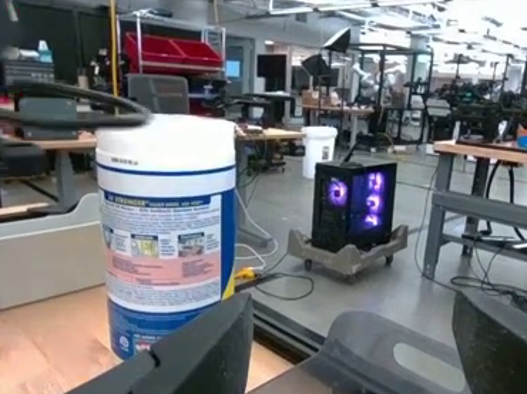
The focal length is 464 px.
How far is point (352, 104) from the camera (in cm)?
505.0
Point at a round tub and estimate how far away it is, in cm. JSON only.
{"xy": [165, 228], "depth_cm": 35.3}
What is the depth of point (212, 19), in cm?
512.2
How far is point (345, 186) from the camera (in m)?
2.728
